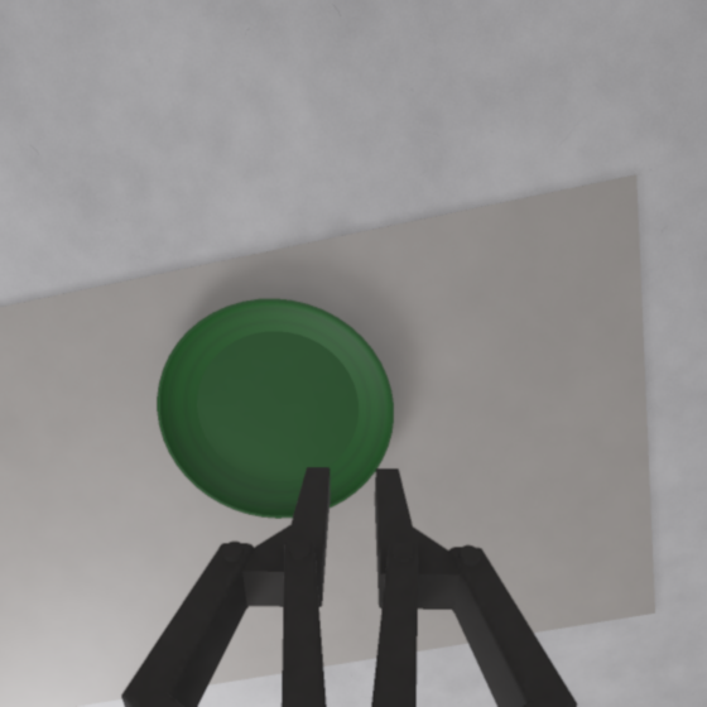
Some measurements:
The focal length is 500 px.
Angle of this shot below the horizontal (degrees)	74°
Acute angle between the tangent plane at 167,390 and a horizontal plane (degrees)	33°
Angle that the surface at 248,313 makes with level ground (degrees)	27°
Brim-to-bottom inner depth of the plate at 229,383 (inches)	0.4 inches
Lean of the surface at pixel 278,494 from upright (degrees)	68°
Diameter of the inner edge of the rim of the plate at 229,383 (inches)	5.2 inches
